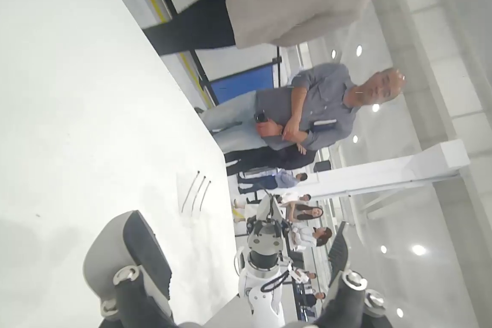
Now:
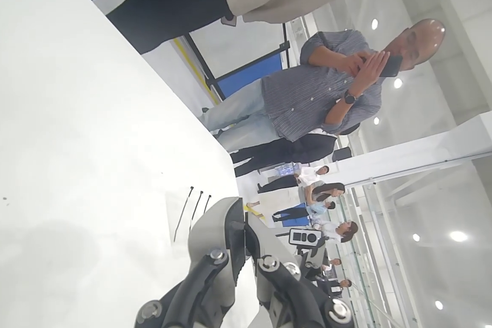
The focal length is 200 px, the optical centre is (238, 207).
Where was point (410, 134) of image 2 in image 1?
[383, 154]
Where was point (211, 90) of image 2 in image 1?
[203, 90]
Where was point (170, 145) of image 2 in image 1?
[181, 136]
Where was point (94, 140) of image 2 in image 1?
[136, 122]
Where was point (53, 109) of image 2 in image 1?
[115, 96]
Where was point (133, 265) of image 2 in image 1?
[155, 221]
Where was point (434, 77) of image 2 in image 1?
[408, 105]
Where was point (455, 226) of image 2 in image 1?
[416, 240]
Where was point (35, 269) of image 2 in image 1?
[104, 204]
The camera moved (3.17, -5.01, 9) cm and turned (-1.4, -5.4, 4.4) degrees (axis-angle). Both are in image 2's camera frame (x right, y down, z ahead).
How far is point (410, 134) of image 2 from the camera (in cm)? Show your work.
Match in image 1: (383, 154)
Lens distortion: too large to triangulate
Depth ≈ 292.0 cm
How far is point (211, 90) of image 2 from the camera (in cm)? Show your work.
Match in image 1: (203, 90)
Lens distortion: small
With the camera's turn undone = (203, 90) rotated by (1.4, 5.4, -4.4) degrees = (213, 87)
Disparity in y = 87 − 90 = -3 px, too small to triangulate
Depth ≈ 243.0 cm
